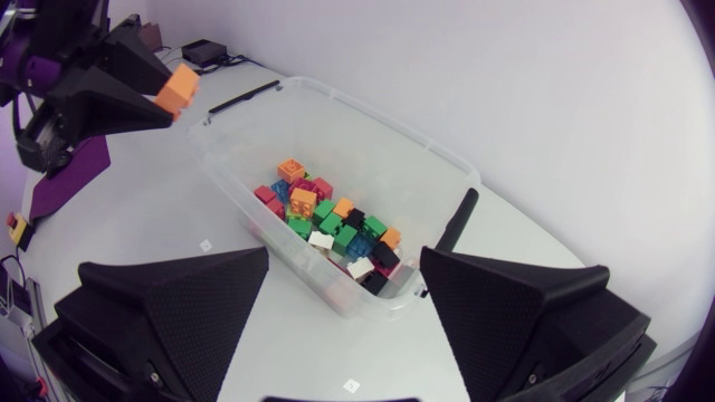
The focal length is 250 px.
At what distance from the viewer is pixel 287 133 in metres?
0.373

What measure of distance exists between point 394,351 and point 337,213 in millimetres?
208

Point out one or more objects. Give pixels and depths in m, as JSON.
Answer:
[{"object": "container", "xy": [369, 126], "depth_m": 0.304}]

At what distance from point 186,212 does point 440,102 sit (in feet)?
1.725

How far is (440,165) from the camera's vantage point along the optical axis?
267mm

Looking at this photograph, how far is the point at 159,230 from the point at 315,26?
0.582 m

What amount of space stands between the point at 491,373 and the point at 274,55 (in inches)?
33.98

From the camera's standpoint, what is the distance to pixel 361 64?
0.546 metres

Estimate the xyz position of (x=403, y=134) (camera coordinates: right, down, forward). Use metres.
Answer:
(0.064, -0.061, 0.280)

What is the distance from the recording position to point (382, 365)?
0.258 m

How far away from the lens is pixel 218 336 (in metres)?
0.060

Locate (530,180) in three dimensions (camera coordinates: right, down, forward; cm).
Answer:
(37.8, -1.6, 42.8)

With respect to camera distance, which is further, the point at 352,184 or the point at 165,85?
the point at 352,184

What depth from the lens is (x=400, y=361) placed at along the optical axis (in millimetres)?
263

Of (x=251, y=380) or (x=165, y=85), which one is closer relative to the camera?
(x=165, y=85)

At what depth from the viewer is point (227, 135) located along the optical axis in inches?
11.32

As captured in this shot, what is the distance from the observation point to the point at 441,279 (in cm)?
8.2

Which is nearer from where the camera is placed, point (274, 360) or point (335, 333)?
point (274, 360)
